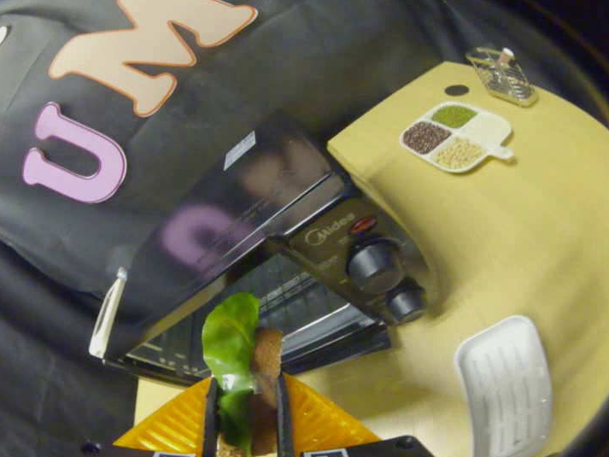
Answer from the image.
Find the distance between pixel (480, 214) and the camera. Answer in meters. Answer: 0.277 meters
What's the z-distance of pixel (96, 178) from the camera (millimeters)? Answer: 549 millimeters
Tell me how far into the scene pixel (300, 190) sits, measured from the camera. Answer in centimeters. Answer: 16.0 centimeters
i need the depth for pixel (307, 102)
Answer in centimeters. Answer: 53.5 centimeters
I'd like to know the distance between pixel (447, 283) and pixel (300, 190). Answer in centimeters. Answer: 20.2 centimeters
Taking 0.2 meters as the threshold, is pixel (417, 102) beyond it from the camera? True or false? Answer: true
